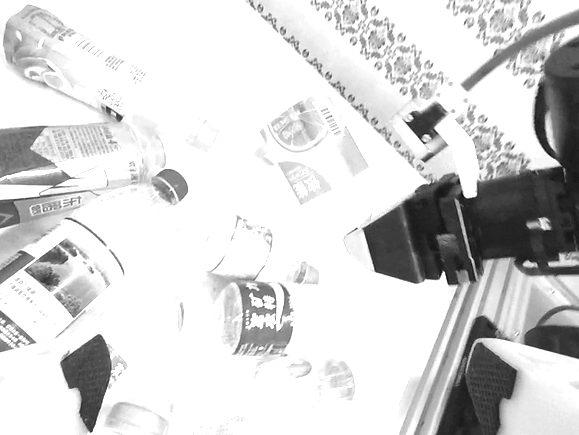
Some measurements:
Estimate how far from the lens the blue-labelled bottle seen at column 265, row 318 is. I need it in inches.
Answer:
The depth is 11.4 in.
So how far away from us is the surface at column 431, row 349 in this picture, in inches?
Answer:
The camera is 17.2 in from the surface at column 431, row 349.
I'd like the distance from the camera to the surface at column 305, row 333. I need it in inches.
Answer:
That's 12.4 in.
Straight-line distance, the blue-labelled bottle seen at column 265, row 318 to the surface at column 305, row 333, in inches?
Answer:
Around 1.8 in.
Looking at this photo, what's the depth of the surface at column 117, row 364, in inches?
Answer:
The depth is 9.7 in.
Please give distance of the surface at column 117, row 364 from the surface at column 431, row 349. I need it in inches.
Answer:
I'd say 13.8 in.
